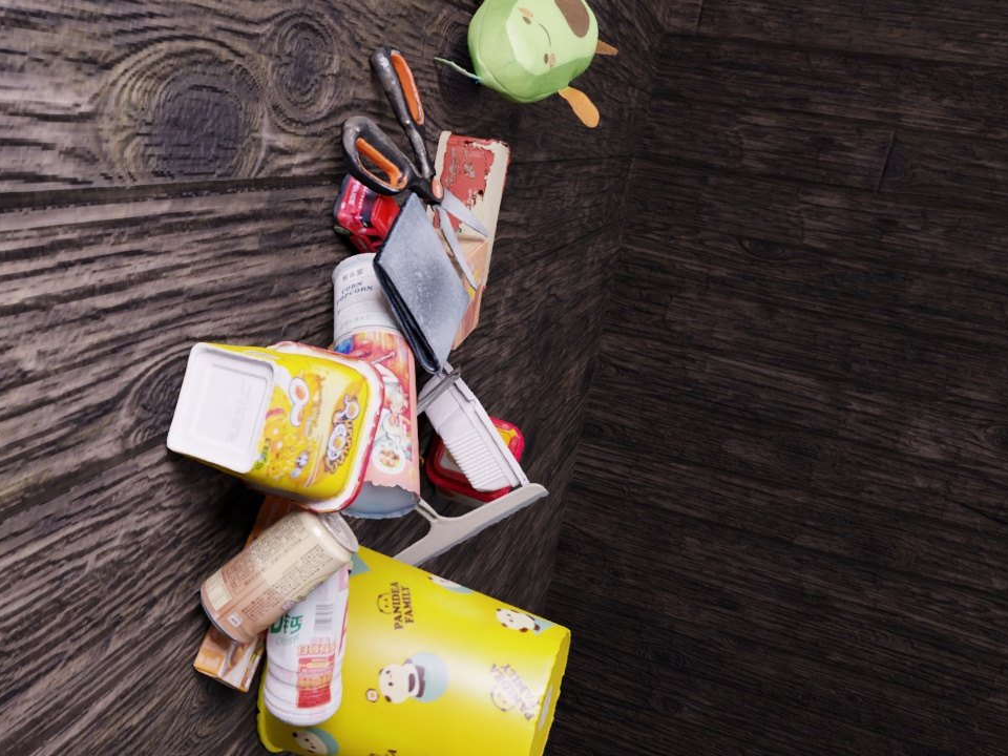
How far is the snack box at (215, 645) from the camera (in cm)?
81.2
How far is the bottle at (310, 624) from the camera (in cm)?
80.6
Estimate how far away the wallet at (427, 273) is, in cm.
79.0
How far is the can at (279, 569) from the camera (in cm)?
73.4
